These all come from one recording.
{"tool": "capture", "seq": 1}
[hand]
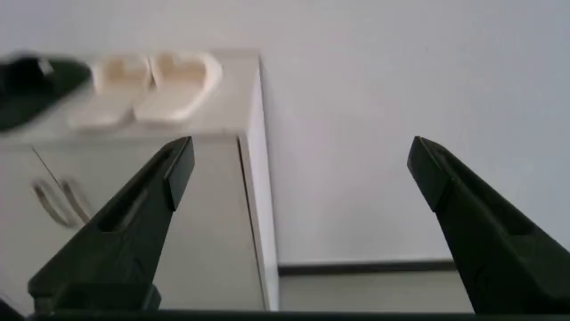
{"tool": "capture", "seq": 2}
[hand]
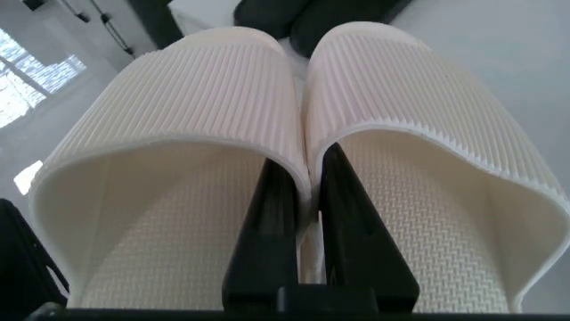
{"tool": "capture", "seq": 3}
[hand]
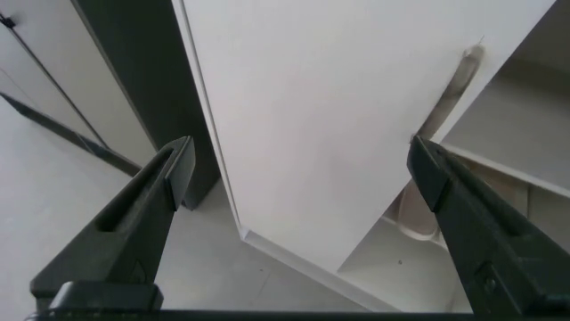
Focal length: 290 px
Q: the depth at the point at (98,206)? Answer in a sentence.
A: The camera sees the point at (98,206) at a depth of 0.881 meters.
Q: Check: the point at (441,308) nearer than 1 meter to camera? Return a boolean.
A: True
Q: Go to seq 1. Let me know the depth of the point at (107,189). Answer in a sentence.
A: The estimated depth of the point at (107,189) from the camera is 0.440 meters.
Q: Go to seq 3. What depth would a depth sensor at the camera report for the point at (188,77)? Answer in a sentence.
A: Measured from the camera, the point at (188,77) is 0.659 meters away.
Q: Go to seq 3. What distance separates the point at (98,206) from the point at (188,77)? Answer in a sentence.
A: The distance separating the point at (98,206) and the point at (188,77) is roughly 0.528 meters.
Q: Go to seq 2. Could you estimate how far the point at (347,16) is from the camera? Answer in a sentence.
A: From where the picture was taken, the point at (347,16) is about 0.358 meters away.
